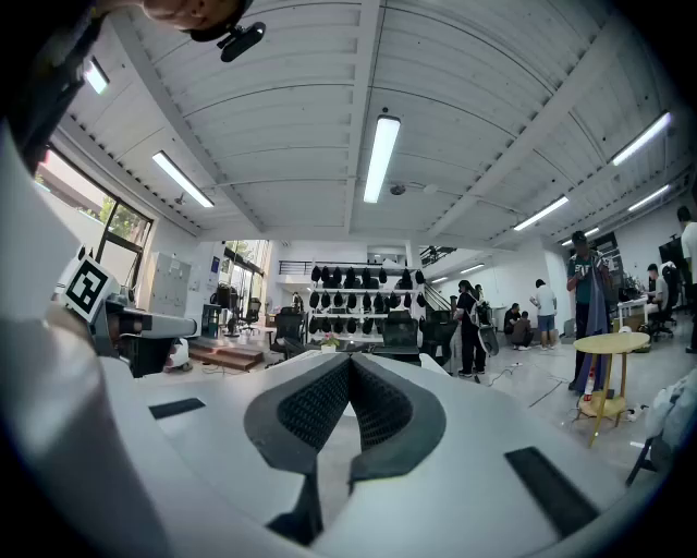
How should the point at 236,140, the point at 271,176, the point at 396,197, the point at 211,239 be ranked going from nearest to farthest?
the point at 236,140 < the point at 271,176 < the point at 396,197 < the point at 211,239

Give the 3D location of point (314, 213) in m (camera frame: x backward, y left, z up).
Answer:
(-3.072, 0.694, 1.193)

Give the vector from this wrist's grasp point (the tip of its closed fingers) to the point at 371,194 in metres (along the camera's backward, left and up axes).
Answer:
(-1.915, -0.294, 1.092)

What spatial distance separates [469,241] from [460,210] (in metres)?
1.655

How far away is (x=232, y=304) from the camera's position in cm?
460.9

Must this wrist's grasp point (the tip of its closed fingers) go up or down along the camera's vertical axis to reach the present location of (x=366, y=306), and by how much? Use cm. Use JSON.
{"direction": "down", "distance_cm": 48.0}

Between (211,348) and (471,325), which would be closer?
(471,325)

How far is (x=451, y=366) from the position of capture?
7.424ft

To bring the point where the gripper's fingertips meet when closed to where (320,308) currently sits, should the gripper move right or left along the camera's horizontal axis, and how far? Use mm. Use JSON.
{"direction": "left", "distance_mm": 470}

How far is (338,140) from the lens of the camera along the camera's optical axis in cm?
157.0

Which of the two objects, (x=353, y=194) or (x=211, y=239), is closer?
(x=353, y=194)

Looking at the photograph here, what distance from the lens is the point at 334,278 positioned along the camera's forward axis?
277.6 cm

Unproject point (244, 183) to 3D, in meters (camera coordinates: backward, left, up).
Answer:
(-2.142, 1.648, 1.420)

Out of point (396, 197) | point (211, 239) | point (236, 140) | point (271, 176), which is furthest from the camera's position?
point (211, 239)

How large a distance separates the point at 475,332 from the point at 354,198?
2.900 m

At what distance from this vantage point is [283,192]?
2.437 meters

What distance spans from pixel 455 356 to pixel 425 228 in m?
2.704

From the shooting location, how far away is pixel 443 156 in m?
1.653

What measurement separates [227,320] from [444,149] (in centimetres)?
675.3

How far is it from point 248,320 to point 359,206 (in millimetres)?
4841

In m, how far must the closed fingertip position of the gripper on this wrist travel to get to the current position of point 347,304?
2.564

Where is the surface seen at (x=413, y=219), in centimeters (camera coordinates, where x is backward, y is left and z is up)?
(-320.6, -131.2, 113.2)

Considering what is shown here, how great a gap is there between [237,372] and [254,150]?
131.24 inches

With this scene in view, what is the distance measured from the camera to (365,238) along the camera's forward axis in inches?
140.71

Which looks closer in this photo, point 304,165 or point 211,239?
point 304,165

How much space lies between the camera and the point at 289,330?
9.625ft

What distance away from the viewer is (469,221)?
9.891 ft
